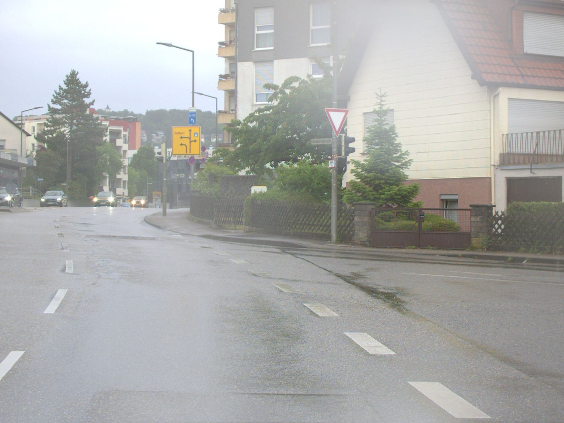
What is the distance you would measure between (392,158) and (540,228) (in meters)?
5.11

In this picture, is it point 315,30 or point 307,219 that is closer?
point 307,219

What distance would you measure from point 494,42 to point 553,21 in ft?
6.83

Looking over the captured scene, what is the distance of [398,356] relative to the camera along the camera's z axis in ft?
36.1

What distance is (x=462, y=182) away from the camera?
34149 millimetres

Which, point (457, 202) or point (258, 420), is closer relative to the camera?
point (258, 420)

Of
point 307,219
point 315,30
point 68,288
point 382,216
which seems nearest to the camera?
point 68,288

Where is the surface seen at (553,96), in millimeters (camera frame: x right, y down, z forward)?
(7482, -3147, 33336)

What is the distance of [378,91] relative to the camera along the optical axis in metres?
38.0

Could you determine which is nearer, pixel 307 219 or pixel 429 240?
pixel 429 240

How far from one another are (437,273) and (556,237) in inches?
282

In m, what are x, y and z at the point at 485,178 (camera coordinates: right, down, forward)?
(5.59, -0.89, 33.30)

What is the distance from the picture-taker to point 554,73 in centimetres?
3363

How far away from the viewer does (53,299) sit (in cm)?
1503

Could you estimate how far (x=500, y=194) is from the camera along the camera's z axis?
3285 cm

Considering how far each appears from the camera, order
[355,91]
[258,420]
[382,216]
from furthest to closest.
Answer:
[355,91] > [382,216] > [258,420]

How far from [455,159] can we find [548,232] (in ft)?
20.3

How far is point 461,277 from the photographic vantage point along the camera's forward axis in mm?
20352

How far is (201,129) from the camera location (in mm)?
62328

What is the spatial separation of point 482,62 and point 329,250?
25.8 ft

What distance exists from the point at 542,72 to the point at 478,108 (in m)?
1.99

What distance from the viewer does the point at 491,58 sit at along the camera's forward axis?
108ft

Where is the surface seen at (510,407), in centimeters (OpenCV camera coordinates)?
(163, 139, 867)
